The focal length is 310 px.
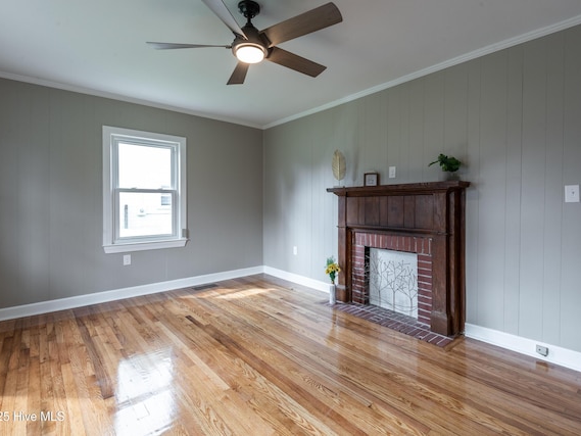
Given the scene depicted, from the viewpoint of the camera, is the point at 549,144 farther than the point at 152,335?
No

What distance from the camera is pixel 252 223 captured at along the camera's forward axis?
516 cm

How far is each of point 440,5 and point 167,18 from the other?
6.15 feet

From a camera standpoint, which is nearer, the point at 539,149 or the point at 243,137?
the point at 539,149

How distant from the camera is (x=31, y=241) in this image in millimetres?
3373

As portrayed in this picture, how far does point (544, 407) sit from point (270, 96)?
3.70 m

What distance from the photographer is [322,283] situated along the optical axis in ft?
13.8

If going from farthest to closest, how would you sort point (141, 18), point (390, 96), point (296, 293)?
point (296, 293), point (390, 96), point (141, 18)

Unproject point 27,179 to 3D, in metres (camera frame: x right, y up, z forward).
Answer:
(-2.76, 0.41, 3.34)

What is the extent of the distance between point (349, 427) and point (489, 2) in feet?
8.95

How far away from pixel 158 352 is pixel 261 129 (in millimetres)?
3777

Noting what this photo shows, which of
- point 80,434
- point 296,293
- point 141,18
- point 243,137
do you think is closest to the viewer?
point 80,434

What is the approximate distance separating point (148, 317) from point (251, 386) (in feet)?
5.81

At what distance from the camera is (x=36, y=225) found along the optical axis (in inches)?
134

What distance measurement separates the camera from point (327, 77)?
3203 mm

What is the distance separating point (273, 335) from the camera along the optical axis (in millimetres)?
2810

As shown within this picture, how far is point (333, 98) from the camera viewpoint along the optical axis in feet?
12.6

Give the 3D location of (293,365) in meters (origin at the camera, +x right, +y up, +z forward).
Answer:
(0.03, -1.08, 2.29)

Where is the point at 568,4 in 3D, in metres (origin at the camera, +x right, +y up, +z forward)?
(1.83, 1.40, 1.99)

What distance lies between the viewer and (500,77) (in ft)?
8.23

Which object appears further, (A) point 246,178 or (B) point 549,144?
(A) point 246,178

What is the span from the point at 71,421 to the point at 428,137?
3417mm

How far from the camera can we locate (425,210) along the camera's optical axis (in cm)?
287
